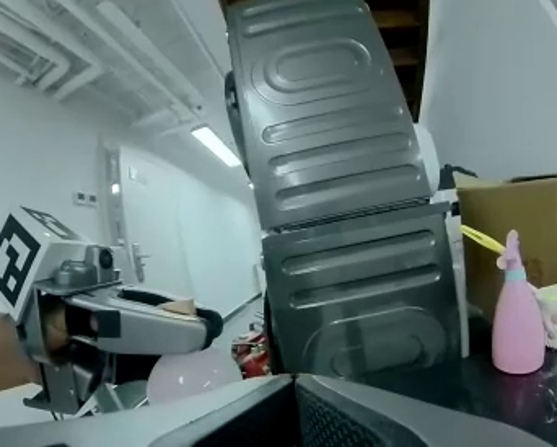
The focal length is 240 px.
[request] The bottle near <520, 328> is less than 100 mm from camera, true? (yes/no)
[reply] no
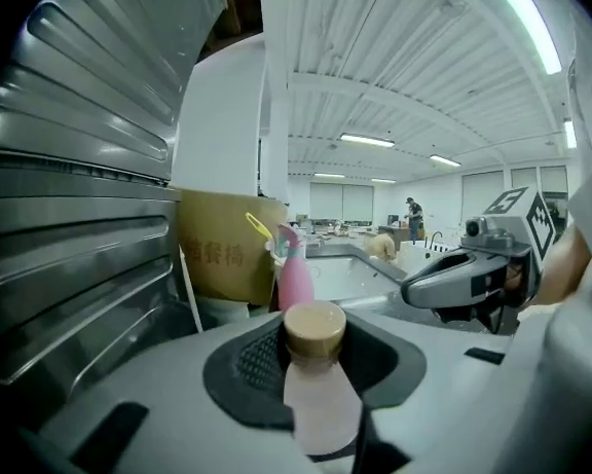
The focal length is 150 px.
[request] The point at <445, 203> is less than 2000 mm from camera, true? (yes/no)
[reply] no
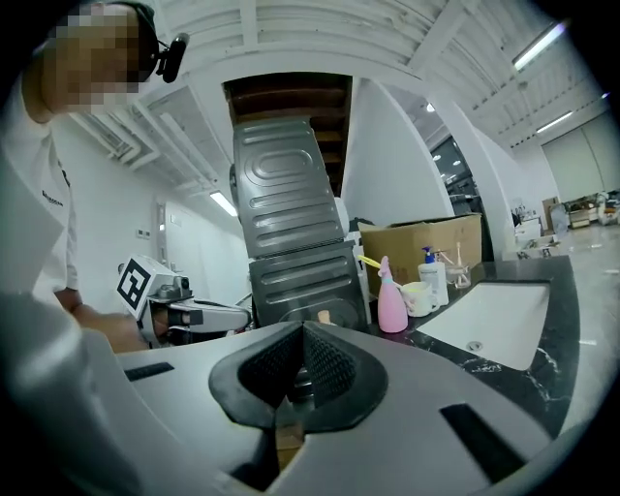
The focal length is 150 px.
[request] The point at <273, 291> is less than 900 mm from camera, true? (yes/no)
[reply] yes
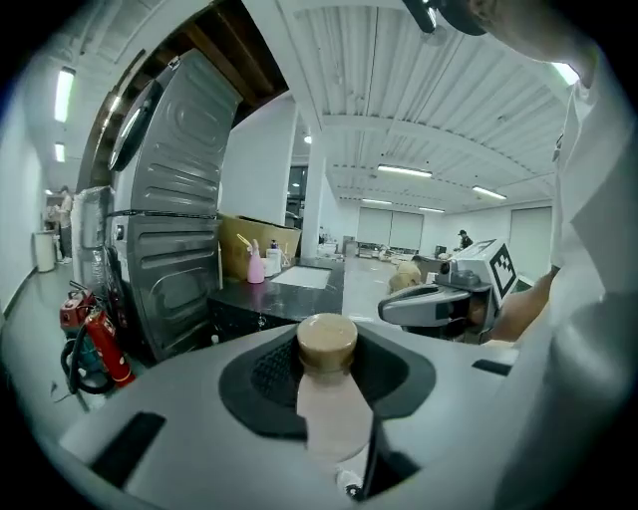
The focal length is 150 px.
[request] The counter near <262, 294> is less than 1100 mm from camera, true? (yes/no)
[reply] yes
